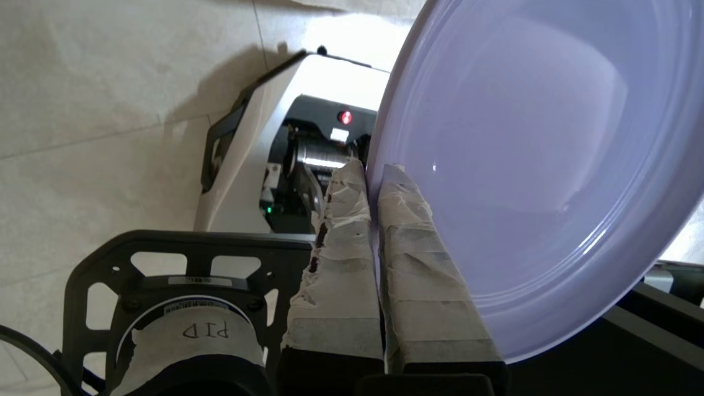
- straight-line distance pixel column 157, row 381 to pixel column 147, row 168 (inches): 39.2
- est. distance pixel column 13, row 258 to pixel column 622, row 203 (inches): 52.4
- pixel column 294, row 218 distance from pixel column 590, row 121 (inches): 39.1
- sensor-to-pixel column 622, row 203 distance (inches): 8.3
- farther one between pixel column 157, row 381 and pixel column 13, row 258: pixel column 13, row 258
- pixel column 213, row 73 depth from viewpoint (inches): 40.4
